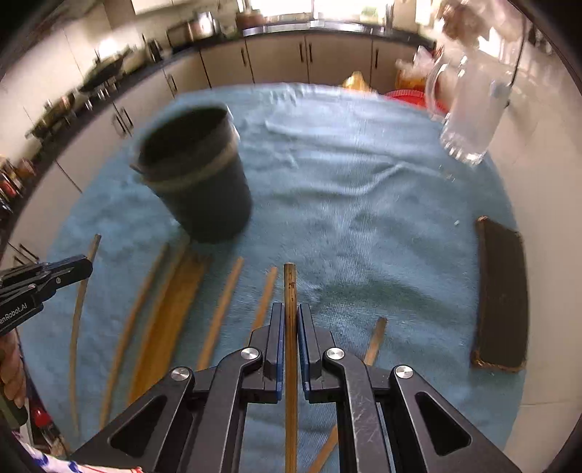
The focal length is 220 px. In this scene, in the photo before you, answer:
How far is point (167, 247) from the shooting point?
204 millimetres

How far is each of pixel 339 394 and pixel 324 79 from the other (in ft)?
4.746

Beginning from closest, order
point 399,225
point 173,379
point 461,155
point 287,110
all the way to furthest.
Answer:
point 173,379 → point 399,225 → point 461,155 → point 287,110

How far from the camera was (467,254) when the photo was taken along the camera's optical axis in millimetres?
168

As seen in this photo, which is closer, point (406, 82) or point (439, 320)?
point (439, 320)

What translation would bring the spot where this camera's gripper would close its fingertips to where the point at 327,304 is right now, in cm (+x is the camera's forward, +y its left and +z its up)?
(3.6, -3.0, -0.4)

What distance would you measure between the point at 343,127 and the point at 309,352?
295mm

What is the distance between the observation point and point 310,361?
77mm

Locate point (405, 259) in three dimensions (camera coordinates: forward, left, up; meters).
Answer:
(0.175, -0.103, -0.007)

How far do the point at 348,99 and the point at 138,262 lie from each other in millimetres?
409

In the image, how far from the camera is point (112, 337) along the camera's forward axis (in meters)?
0.162

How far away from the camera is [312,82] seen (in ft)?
3.493

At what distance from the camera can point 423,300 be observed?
156mm

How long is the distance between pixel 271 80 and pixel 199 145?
1.430 m

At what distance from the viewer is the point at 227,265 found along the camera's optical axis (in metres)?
0.189

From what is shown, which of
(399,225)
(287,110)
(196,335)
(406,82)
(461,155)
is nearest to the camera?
(196,335)

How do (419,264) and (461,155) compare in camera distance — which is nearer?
(419,264)

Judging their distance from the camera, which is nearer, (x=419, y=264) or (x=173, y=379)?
(x=173, y=379)

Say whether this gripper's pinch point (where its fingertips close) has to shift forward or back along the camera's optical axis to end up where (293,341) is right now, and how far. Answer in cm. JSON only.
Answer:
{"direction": "back", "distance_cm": 2.0}

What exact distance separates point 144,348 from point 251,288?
0.113 meters

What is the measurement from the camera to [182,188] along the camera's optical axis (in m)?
0.135

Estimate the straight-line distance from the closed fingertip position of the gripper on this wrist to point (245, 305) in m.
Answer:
0.054

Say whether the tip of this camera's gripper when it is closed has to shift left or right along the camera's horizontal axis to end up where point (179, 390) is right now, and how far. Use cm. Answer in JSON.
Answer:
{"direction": "left", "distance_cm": 3.6}

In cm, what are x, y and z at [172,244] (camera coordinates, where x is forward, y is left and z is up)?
(20.6, 11.6, 0.7)

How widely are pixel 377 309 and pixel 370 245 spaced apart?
0.057 meters

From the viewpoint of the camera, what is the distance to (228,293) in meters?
0.176

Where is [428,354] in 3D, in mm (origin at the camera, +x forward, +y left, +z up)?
(135, -110, -80)
